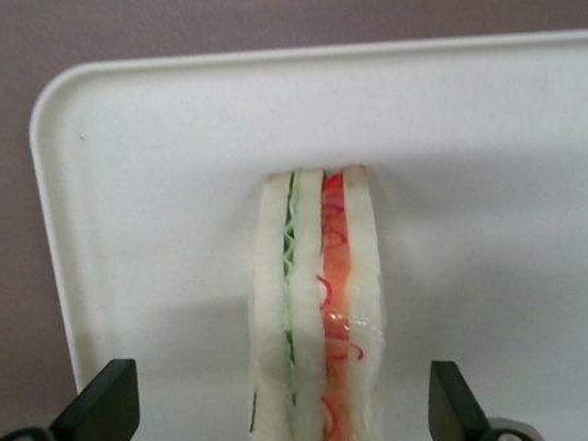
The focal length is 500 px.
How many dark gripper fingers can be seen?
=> Two
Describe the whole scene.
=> A layered sandwich with pale bread, a green filling and a red-orange filling lies on a white tray with rounded corners. The tray rests on a plain brownish surface. Dark gripper fingers show at the lower left and lower right.
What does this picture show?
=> It shows a sandwich with colourful fillings on a pale tray, seen from above between the fingers of a gripper.
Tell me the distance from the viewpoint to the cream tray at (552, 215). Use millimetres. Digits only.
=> 232
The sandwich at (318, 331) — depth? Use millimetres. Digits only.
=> 171
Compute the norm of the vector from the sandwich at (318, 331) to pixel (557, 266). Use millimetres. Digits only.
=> 140
